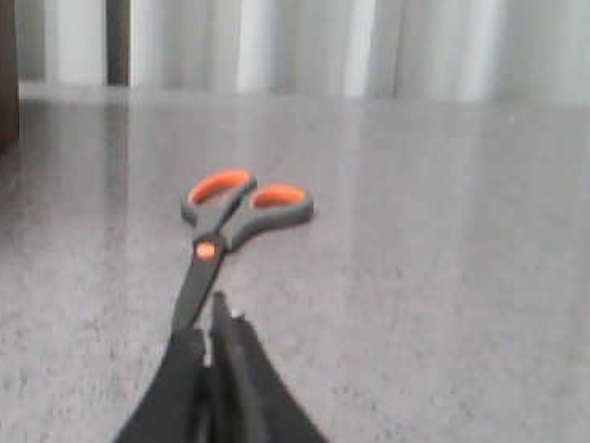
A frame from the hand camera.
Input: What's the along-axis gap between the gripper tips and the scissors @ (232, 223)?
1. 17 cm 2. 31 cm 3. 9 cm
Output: 2. 31 cm
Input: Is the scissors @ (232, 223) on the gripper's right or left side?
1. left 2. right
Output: 2. right
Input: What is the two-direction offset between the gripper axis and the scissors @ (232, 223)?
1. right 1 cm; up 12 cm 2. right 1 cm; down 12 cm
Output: 2. right 1 cm; down 12 cm
